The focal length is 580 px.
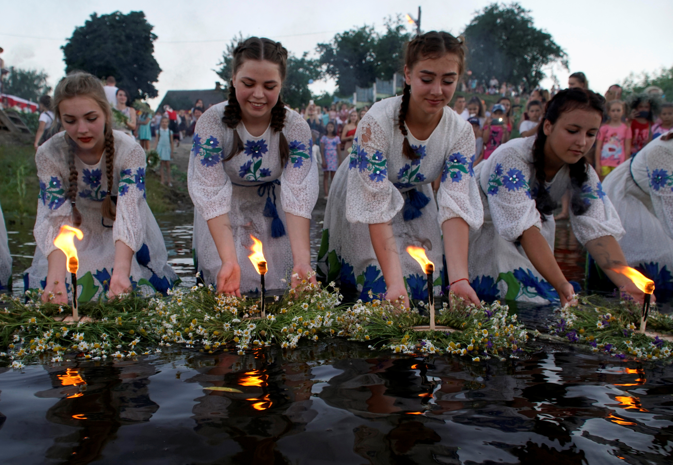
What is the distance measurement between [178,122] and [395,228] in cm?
1528

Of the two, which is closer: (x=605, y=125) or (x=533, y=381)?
(x=533, y=381)

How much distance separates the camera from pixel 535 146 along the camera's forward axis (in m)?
3.99

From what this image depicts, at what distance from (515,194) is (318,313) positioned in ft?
5.70

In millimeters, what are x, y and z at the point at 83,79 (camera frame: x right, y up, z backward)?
(-1585, 960, -3605)

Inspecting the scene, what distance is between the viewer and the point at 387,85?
50.1 m

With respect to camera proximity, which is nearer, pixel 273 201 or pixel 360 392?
pixel 360 392

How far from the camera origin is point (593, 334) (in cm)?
289

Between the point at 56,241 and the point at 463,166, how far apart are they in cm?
238

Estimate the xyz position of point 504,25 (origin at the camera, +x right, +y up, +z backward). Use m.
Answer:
(17.57, 21.57, -60.16)

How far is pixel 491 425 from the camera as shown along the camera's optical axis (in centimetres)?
188

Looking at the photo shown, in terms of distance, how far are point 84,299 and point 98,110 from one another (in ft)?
4.15

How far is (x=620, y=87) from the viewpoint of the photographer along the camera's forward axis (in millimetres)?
8992

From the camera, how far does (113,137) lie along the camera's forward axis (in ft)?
12.9

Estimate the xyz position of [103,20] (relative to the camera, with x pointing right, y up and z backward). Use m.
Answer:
(-15.15, 13.78, -37.44)

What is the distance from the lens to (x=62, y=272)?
11.7ft

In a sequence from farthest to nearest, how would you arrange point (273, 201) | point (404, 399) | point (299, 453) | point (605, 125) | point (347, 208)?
1. point (605, 125)
2. point (273, 201)
3. point (347, 208)
4. point (404, 399)
5. point (299, 453)

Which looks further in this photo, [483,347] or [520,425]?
[483,347]

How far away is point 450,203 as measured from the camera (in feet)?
11.6

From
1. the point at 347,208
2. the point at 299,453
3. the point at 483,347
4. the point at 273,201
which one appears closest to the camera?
the point at 299,453

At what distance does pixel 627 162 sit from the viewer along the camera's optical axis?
5.21m

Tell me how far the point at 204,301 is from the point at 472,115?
7446 mm

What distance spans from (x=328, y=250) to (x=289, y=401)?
245 cm
